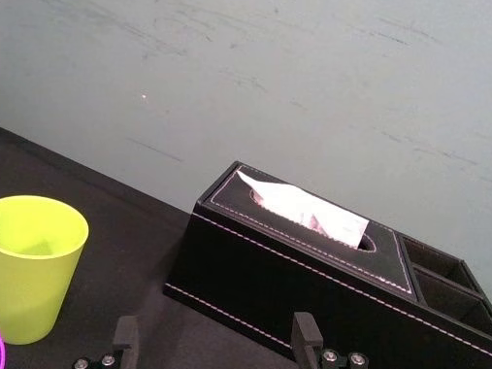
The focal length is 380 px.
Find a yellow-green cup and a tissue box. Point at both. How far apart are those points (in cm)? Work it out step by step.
Yellow-green cup: at (31, 266), depth ≈ 20.6 cm
Tissue box: at (332, 295), depth ≈ 27.8 cm
Difference across the image ≈ 19.2 cm
Depth difference = 27.8 − 20.6 = 7.2 cm
Straight-line distance = √(difference across the image² + depth difference²) = √(19.2² + 7.2²) = 20.5 cm
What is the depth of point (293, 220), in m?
0.319
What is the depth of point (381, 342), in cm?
27.8
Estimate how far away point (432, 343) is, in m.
0.265
